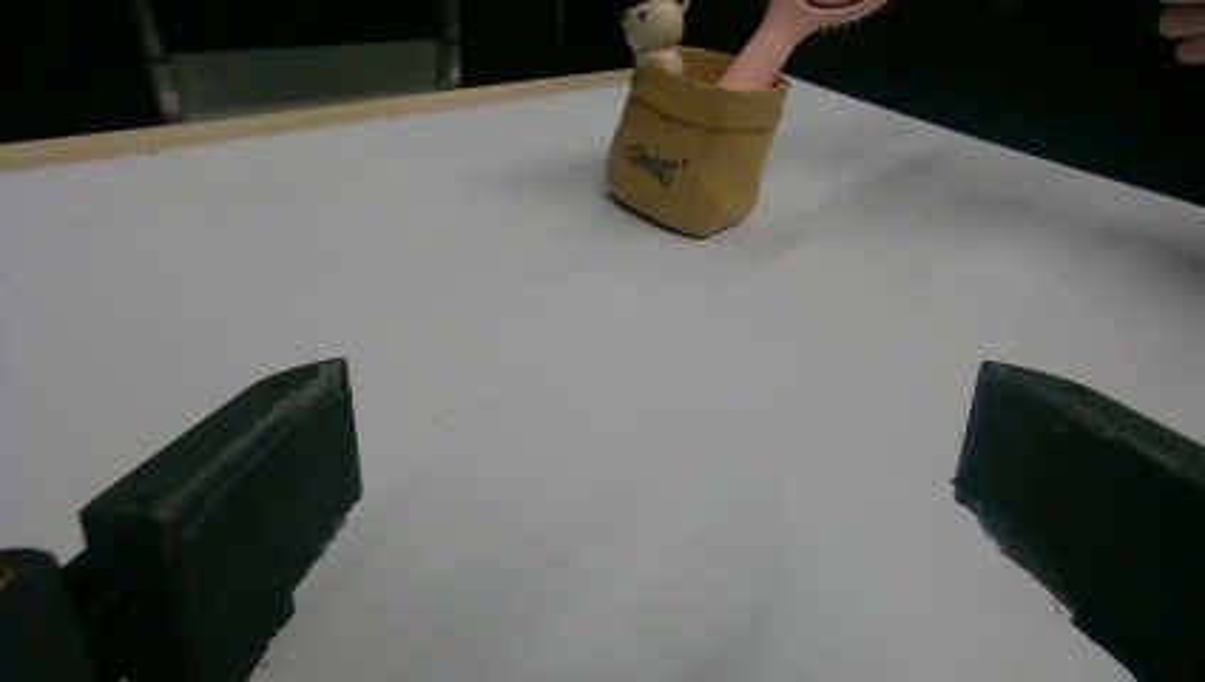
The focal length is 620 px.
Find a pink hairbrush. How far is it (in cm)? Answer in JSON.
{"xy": [771, 38], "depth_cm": 31.3}
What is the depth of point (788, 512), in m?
0.19
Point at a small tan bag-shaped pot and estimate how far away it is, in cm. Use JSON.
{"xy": [692, 140], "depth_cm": 29.7}
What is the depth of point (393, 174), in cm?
34.1
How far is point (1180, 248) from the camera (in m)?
0.43
